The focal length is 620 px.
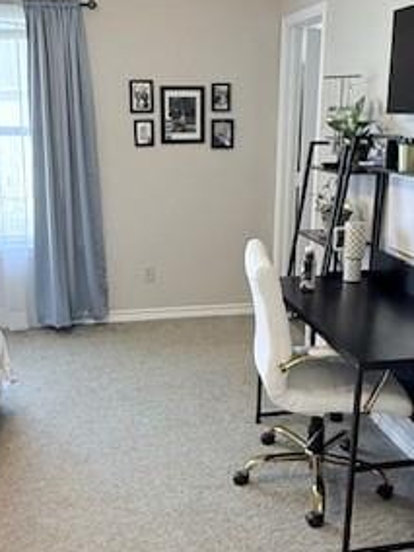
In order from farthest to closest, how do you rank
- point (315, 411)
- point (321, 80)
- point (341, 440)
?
point (321, 80) > point (341, 440) > point (315, 411)

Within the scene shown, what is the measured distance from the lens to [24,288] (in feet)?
14.5

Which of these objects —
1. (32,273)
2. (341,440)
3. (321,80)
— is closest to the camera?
(341,440)

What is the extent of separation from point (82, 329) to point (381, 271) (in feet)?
7.34

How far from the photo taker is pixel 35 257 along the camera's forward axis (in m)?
4.30

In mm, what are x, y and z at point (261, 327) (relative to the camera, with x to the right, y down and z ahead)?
(212, 200, 2442)

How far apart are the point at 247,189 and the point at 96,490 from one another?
2.67 metres

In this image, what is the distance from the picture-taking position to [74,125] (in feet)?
13.6

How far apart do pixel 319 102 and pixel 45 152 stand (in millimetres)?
1818

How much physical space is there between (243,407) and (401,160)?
149 centimetres

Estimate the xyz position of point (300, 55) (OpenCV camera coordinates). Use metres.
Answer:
(0.65, -1.55, 4.32)

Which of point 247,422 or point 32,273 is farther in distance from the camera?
point 32,273

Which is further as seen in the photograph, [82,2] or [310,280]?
[82,2]

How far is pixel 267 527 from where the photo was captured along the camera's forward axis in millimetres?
2405

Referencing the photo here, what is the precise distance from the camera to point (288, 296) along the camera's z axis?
9.28 ft

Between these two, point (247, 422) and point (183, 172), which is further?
point (183, 172)

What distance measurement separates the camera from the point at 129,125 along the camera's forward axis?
4.32 meters

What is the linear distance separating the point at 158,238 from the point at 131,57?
128cm

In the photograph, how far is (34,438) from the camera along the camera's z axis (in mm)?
3007

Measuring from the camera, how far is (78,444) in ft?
9.73

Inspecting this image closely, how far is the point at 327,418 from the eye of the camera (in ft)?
10.7

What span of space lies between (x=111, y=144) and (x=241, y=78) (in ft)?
3.44

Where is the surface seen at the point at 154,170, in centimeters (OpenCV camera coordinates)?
(-38, -76, 444)
